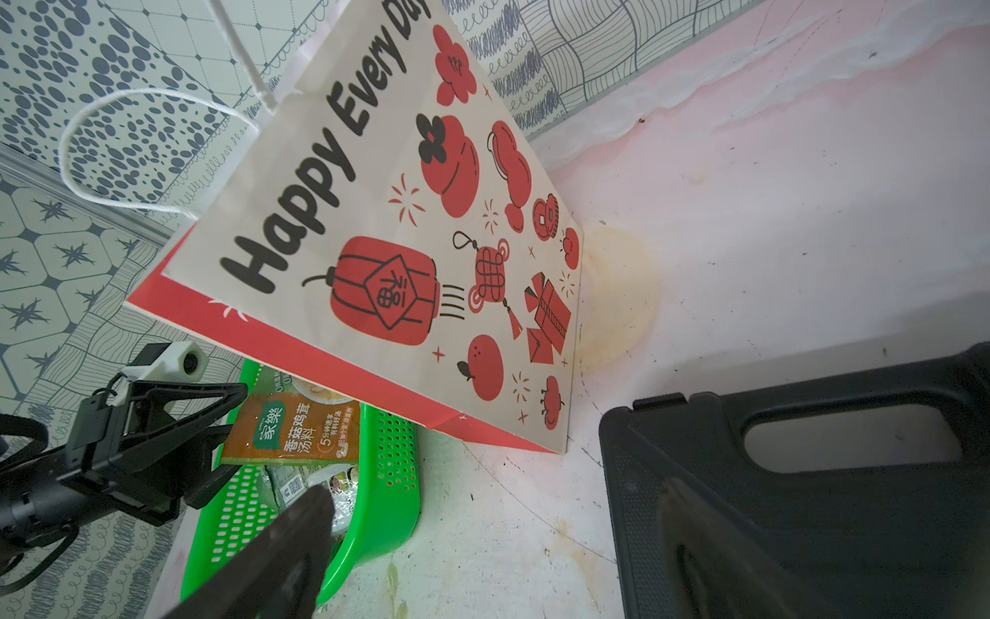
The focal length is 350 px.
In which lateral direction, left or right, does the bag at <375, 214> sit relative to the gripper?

left

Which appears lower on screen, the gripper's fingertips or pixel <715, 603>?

pixel <715, 603>

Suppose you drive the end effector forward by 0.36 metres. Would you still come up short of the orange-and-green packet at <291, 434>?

no

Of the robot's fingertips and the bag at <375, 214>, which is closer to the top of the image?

the bag at <375, 214>

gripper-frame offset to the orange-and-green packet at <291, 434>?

left by 0.183 metres, then down by 0.152 metres, then forward by 0.168 metres

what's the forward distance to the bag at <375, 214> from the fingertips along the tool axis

0.091 metres

